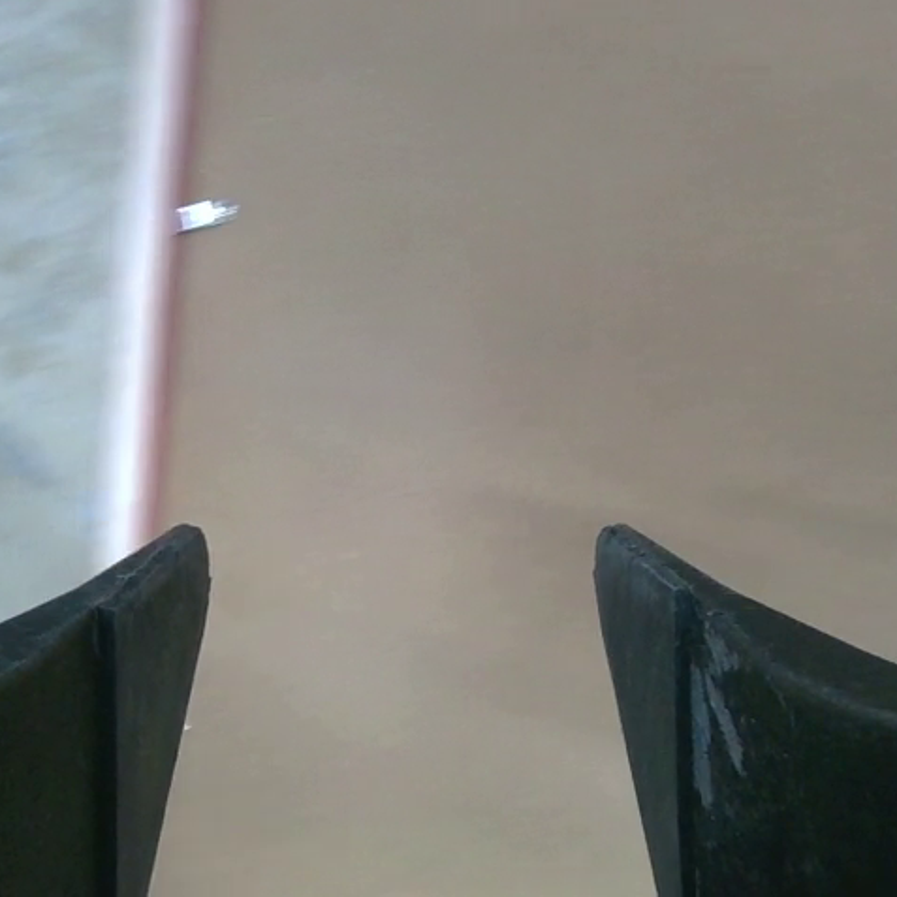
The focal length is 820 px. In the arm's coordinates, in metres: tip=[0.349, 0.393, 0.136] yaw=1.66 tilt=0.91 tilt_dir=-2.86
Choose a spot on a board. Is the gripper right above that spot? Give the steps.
Board: pixel (653, 277)
Where the gripper would land: (496, 501)
Gap right in the picture: about 0.049 m
Gap up in the picture: about 0.070 m
Picture right, in the arm's axes = (cos(yaw), sin(yaw)) = (cos(1.66), sin(1.66)) = (-0.089, 0.996)
Picture up, in the arm's axes = (-sin(yaw), cos(yaw)) = (-0.996, -0.089)
Move = gap right * picture right + gap up * picture up = 0.049 * (-0.089, 0.996) + 0.070 * (-0.996, -0.089) = (-0.074, 0.043) m
Target = tip + move = (0.349, 0.393) + (-0.074, 0.043) = (0.275, 0.436) m
Distance to move = sqrt((-0.074)^2 + 0.043^2) = 0.086 m
Lined up (within 0.02 m)? 0.086 >= 0.02, so no
